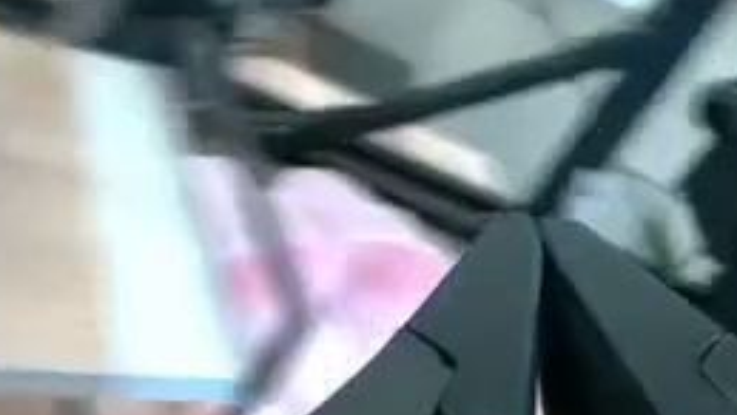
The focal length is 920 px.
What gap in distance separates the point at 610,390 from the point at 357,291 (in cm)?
54.5

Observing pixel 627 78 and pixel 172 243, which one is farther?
pixel 627 78

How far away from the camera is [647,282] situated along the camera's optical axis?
8.4 cm

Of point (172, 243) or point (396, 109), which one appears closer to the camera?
point (172, 243)

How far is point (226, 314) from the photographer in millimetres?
351

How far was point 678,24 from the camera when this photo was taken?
744 millimetres

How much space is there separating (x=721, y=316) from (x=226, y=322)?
724 mm

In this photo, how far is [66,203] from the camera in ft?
1.166

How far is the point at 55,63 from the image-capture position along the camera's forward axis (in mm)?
421

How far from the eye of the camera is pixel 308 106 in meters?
0.753

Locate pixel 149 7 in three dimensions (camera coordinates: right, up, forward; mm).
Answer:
(-133, 124, 571)

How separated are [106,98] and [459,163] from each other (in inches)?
19.31

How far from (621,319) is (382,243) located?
1.847 ft

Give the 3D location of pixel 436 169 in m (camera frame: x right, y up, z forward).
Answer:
(0.063, 0.036, 0.834)

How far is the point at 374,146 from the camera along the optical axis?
2.656ft

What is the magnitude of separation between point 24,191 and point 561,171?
0.543 metres

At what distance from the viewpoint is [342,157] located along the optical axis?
784 mm

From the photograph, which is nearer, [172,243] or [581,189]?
[172,243]

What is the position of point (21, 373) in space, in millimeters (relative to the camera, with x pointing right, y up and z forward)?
(-100, -48, 288)

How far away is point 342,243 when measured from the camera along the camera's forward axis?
0.626m

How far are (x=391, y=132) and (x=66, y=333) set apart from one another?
553 mm
